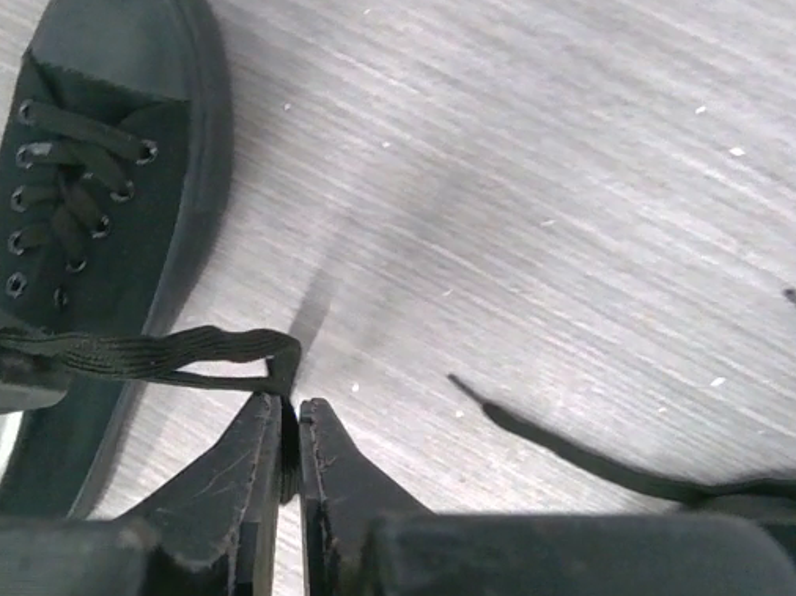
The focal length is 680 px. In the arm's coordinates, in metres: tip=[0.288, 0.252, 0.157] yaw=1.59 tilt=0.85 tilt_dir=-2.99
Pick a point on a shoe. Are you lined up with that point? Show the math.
Shoe: at (114, 158)
Spot straight below the gripper: (342, 358)
Gap right in the picture ≈ -0.083 m
Gap up in the picture ≈ 0.078 m
Picture right, in the arm's axes = (cos(yaw), sin(yaw)) = (cos(1.59), sin(1.59)) = (-0.019, 1.000)
Picture up, in the arm's axes = (-sin(yaw), cos(yaw)) = (-1.000, -0.019)
Move = gap right × picture right + gap up × picture up = -0.083 × (-0.019, 1.000) + 0.078 × (-1.000, -0.019) = (-0.076, -0.084) m
Target = tip + move = (0.288, 0.252) + (-0.076, -0.084) = (0.212, 0.168) m
Distance to move = √((-0.076)² + (-0.084)²) = 0.113 m
Lined up (within 0.02 m)? 0.113 ≥ 0.02, so no
